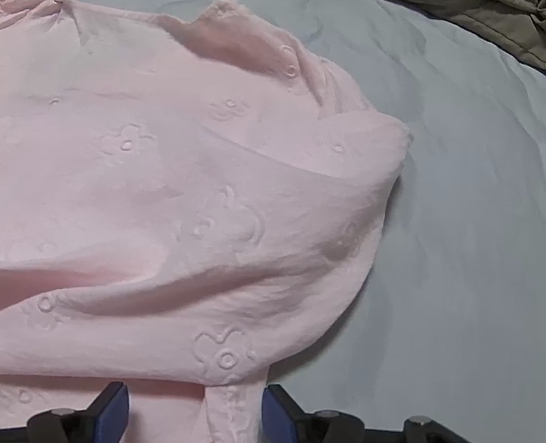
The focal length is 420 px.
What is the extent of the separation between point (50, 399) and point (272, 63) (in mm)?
242

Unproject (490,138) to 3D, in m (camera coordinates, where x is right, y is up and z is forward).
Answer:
(0.196, 0.081, 0.343)

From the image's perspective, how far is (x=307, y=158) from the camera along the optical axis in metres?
0.23

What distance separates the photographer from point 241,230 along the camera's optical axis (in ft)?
0.60

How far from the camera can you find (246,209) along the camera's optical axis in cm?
18.7

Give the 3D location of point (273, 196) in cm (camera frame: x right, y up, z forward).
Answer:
(0.0, 1.1, 19.3)

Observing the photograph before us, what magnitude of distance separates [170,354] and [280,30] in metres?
0.23

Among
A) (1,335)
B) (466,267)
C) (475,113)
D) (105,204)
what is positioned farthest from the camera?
(475,113)

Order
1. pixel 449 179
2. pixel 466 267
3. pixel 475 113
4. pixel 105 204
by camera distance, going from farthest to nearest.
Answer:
pixel 475 113 > pixel 449 179 > pixel 466 267 > pixel 105 204

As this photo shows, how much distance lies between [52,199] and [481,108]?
1.215ft

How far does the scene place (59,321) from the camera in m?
0.16

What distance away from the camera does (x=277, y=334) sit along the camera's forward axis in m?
0.18

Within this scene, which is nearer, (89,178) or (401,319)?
(89,178)

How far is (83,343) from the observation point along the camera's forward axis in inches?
6.27

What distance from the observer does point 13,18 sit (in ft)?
1.01

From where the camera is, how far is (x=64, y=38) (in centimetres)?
31.4

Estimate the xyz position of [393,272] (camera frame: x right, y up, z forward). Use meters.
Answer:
(0.072, -0.028, 0.244)

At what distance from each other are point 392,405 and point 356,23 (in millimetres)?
371

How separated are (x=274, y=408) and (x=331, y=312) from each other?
8.7cm

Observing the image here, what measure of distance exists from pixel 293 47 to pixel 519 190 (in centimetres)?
21.1

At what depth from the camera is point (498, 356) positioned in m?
0.23

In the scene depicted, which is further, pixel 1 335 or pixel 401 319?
pixel 401 319

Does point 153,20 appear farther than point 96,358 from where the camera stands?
Yes
